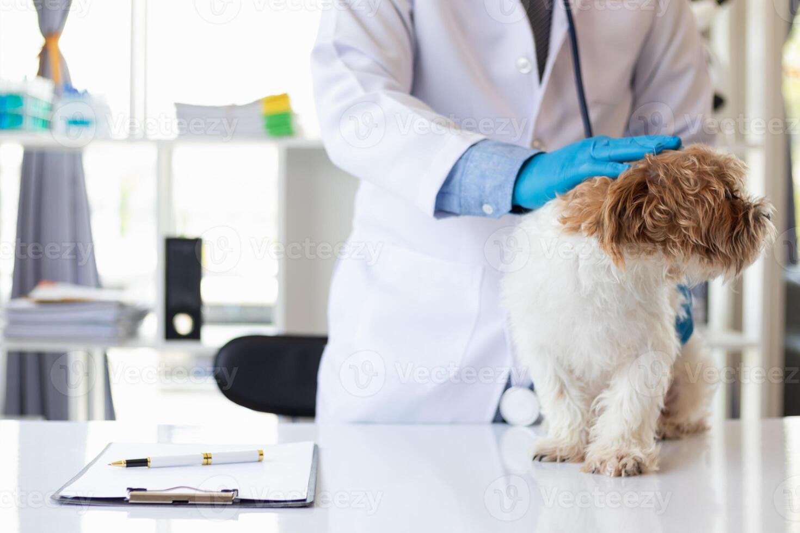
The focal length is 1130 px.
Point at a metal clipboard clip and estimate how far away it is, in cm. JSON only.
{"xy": [182, 496], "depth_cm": 97.7}
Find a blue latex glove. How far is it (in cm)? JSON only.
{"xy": [582, 165], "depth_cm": 104.6}
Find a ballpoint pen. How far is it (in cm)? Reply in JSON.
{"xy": [193, 459], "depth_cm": 106.6}
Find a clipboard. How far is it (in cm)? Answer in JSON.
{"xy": [197, 478], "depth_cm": 102.8}
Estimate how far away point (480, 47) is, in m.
1.342
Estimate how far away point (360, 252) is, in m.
1.400
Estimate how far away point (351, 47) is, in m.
1.299
